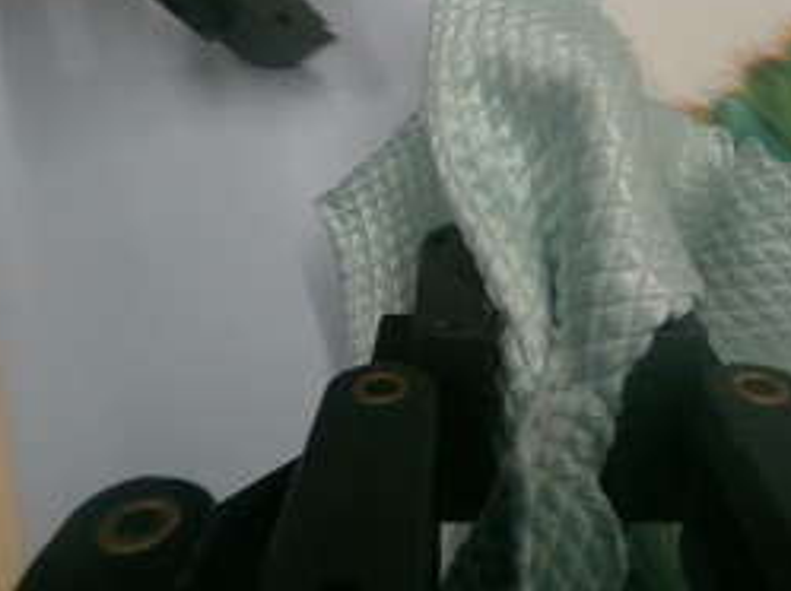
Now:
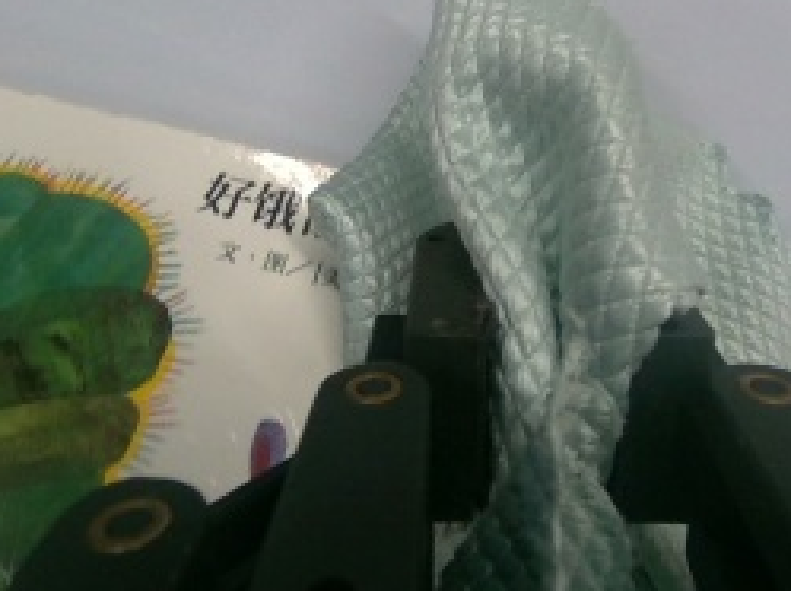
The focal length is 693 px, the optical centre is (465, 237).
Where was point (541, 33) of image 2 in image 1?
moved
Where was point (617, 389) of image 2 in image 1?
moved
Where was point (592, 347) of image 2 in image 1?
moved
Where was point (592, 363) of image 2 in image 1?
moved
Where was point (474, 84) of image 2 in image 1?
moved
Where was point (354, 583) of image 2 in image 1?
on the gripper
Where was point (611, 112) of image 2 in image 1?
moved
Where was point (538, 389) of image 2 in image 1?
moved
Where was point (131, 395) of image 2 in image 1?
out of view
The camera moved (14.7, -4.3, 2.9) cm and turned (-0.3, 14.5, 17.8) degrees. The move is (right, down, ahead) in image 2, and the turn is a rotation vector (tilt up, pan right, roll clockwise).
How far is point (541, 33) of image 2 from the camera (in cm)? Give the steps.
Match in image 1: it moved, so can't triangulate
Estimated depth ≈ 8.9 cm
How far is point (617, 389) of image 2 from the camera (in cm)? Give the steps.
Match in image 1: it moved, so can't triangulate
Estimated depth ≈ 7.6 cm
